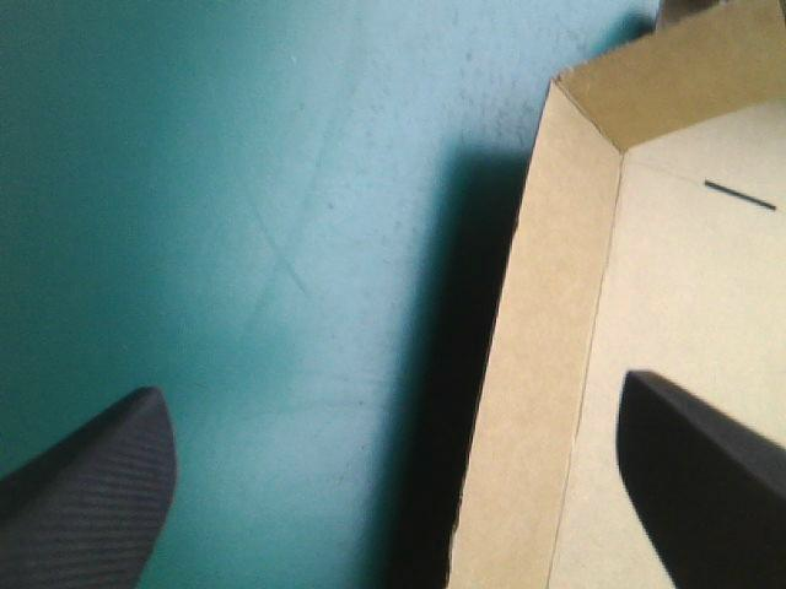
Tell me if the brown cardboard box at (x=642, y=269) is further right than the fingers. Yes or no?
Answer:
Yes.
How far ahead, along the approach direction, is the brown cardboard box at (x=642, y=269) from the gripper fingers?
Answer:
22.0 centimeters.
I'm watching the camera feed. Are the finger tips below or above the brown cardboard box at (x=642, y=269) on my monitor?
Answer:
Below.
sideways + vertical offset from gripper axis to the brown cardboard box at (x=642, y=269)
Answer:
Right by 14.5 centimeters and down by 5.3 centimeters.
